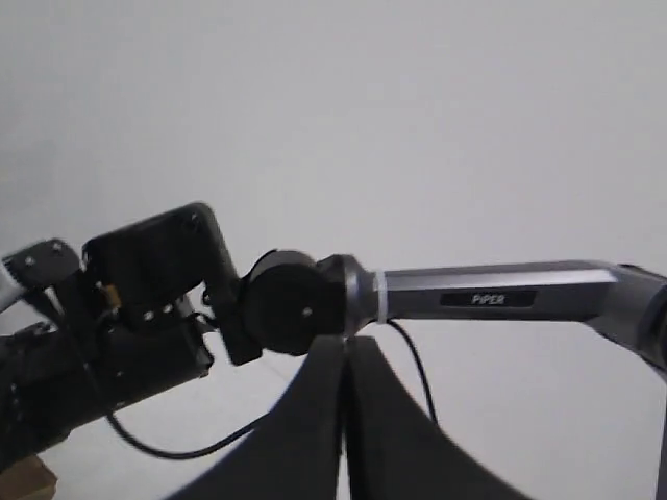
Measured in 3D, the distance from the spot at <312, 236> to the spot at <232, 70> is 32 cm.
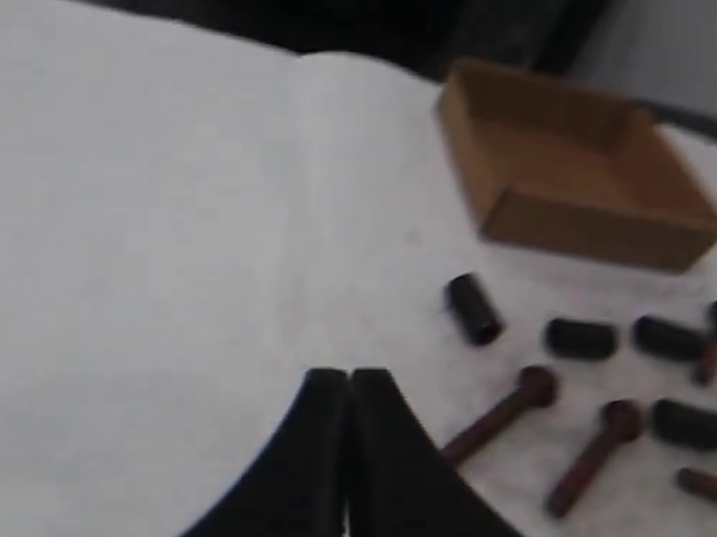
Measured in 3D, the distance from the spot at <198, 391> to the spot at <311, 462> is 19 cm.
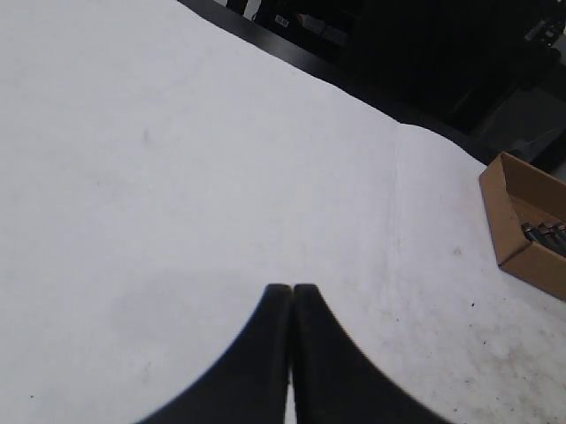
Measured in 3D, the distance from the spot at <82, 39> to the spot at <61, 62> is 5 cm.
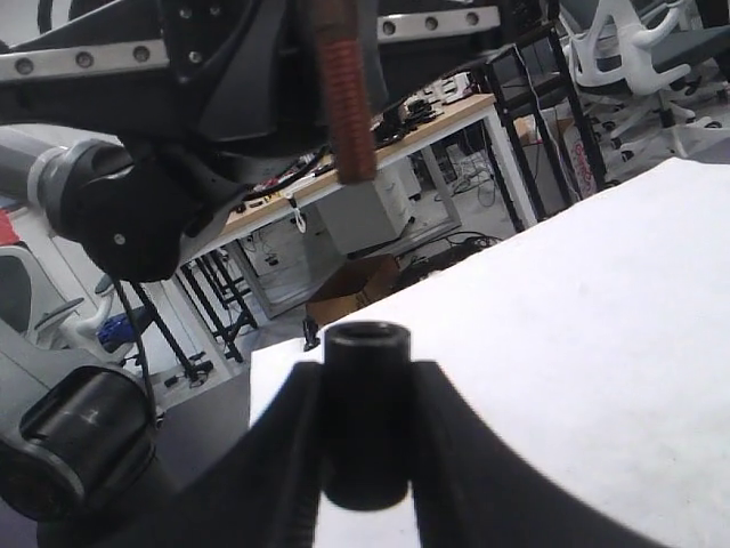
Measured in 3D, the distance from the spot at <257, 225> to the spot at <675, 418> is 146 cm.
